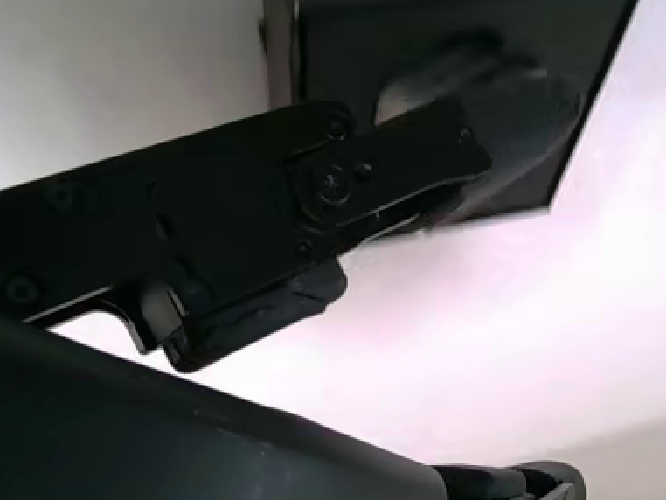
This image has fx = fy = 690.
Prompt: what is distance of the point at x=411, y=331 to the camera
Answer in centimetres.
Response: 32.2 cm

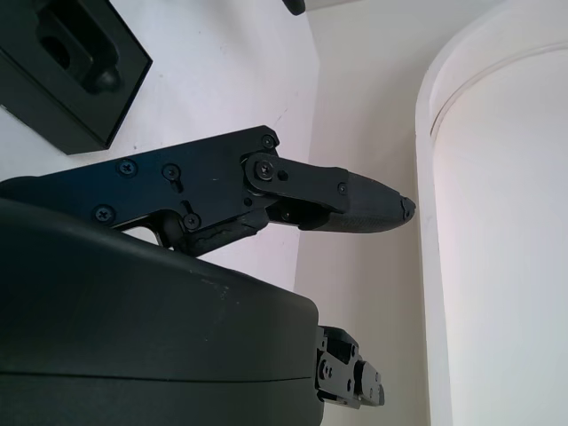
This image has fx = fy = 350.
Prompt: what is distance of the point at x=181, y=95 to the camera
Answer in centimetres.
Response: 35.5 cm

